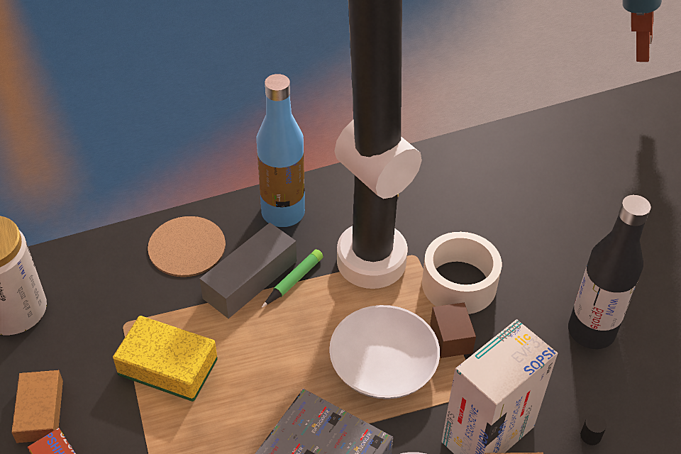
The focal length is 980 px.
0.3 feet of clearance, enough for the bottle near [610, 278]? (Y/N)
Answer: Y
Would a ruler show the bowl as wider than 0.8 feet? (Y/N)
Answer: N
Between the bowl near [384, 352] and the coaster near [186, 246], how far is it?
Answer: 1.0 feet
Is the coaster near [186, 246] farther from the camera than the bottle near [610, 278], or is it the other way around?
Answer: the coaster
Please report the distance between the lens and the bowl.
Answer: 3.9 feet
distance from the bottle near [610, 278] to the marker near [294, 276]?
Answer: 1.3 feet
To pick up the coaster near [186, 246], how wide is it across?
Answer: 0.3 feet
